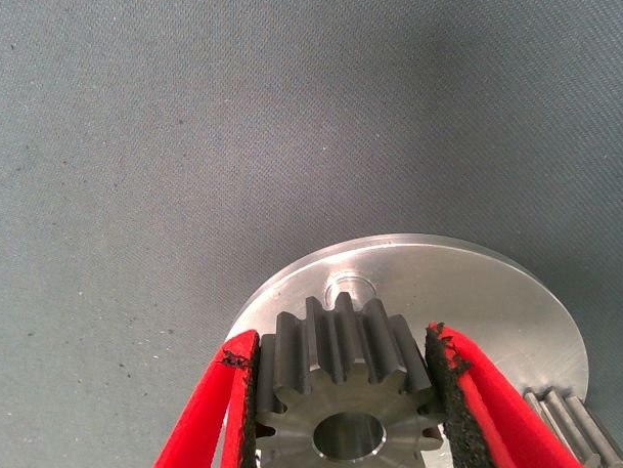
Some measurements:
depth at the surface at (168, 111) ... 4 in
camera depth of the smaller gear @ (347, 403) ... 3 in
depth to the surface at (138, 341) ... 6 in
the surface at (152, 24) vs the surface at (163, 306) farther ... The surface at (163, 306)
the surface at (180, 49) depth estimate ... 4 in
